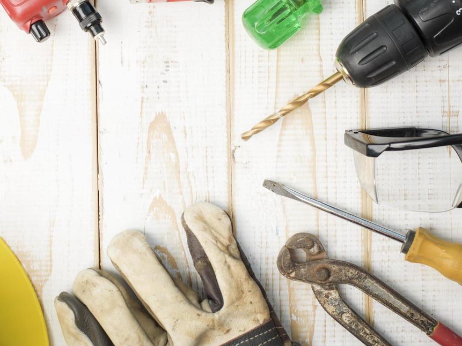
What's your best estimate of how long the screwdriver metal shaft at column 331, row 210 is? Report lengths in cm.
Approximately 9.6 centimetres.
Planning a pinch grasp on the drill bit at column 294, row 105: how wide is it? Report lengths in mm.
Roughly 6 millimetres.
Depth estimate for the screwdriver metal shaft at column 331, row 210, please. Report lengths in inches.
Approximately 15.5 inches.
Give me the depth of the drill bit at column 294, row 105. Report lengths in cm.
Close to 38.8 centimetres.
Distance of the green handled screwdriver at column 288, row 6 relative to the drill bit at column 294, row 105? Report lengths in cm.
Best guess: 6.1 centimetres.
